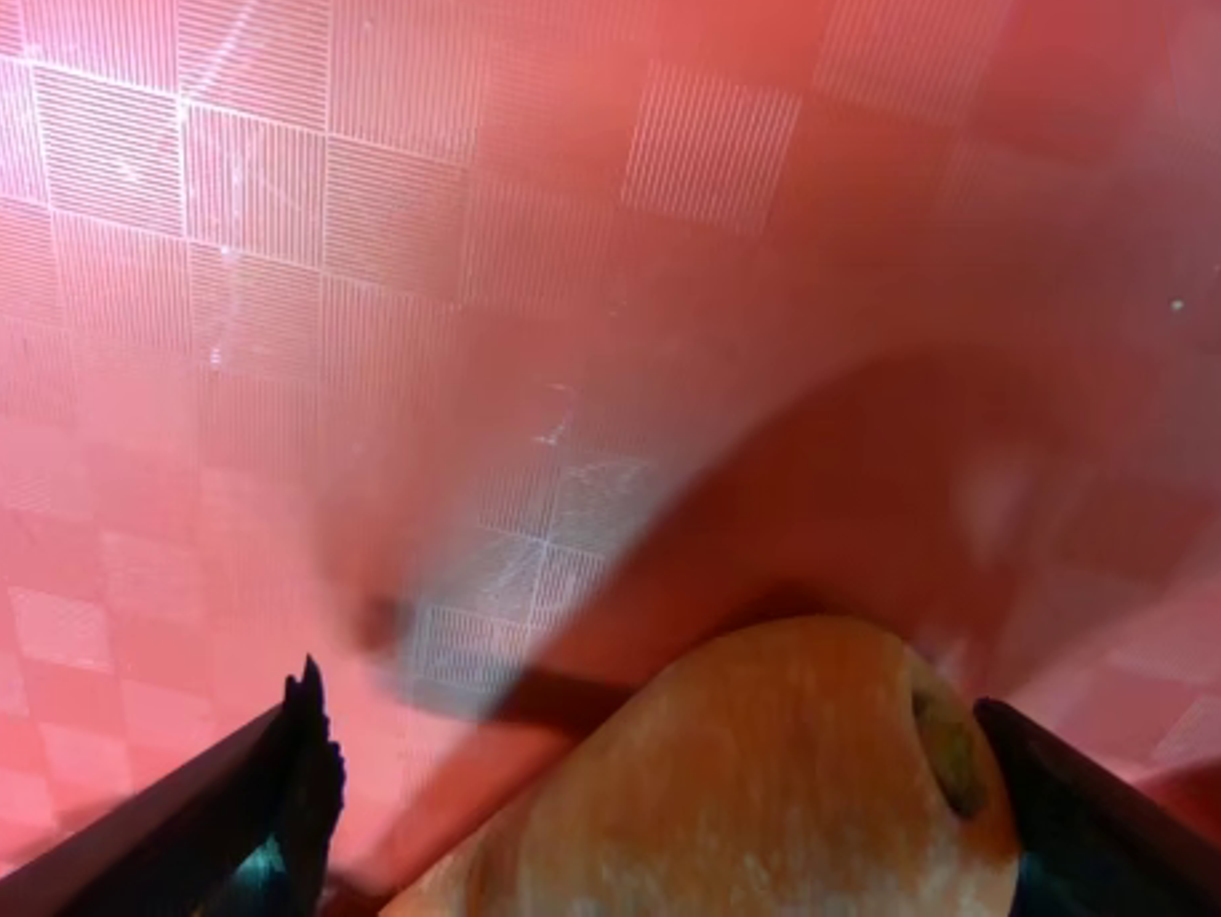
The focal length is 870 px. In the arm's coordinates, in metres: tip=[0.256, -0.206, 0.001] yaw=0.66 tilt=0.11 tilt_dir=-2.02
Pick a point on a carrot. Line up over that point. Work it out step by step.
Carrot: at (726, 785)
Where the gripper would land: (649, 685)
Gap right in the image ≈ 0.010 m
Gap up in the image ≈ 0.014 m, after correcting for the viewing angle (in raw pixels, the point is below the landing spot)
Image right, in the arm's axes = (cos(yaw), sin(yaw)) = (cos(0.66), sin(0.66)) = (0.790, 0.613)
Image up, in the arm's axes = (-sin(yaw), cos(yaw)) = (-0.613, 0.790)
Move = gap right × image right + gap up × image up = 0.010 × (0.790, 0.613) + 0.014 × (-0.613, 0.790) = (-0.001, 0.017) m
Target = tip + move = (0.256, -0.206) + (-0.001, 0.017) = (0.255, -0.189) m
Length of the move = √((-0.001)² + 0.017²) = 0.017 m
Lined up before moving (within 0.02 m)? 0.017 < 0.02, so yes
